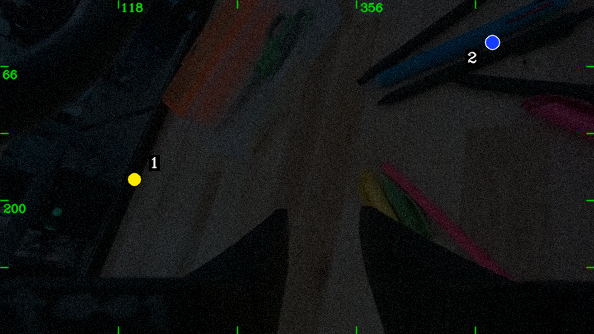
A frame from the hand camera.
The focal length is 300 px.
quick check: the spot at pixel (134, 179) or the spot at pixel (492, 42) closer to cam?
the spot at pixel (492, 42)
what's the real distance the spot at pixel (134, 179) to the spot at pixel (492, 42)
524 mm
